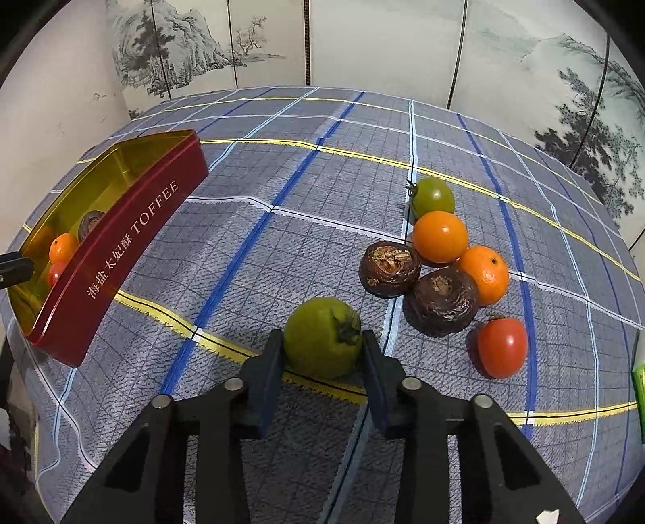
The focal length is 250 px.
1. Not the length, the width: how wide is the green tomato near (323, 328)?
1.3 inches.
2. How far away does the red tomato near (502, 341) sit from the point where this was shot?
3.9 inches.
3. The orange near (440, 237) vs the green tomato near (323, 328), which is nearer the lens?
The green tomato.
